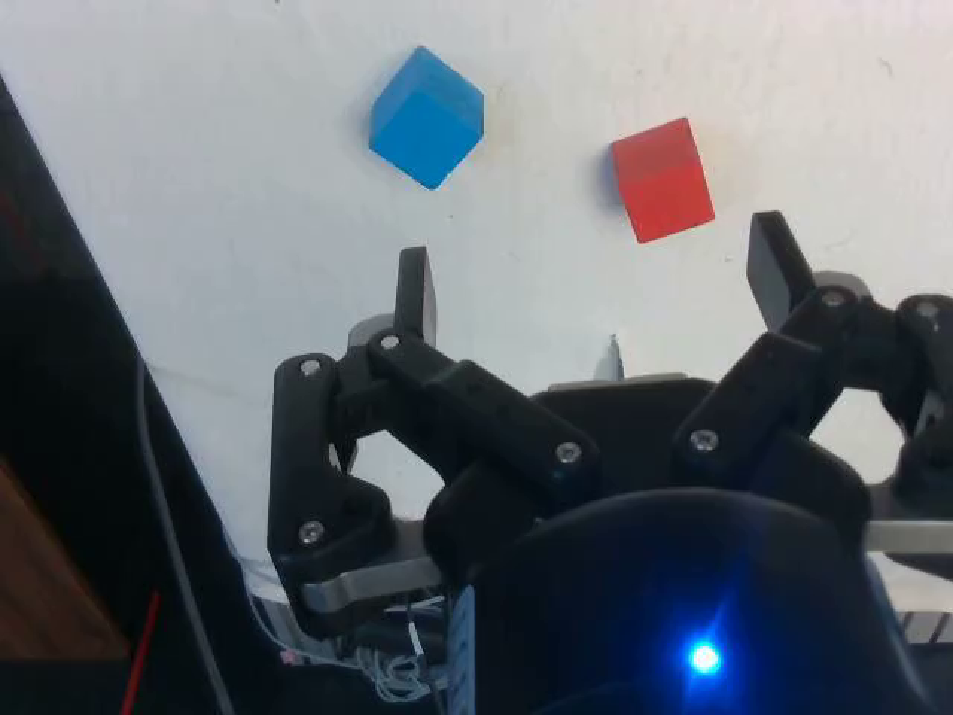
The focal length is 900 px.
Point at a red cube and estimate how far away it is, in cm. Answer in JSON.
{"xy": [661, 180], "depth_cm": 54.6}
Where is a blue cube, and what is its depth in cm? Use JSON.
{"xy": [428, 116], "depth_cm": 51.5}
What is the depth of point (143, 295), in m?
0.680
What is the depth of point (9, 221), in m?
1.609
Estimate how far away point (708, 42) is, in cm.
53.5
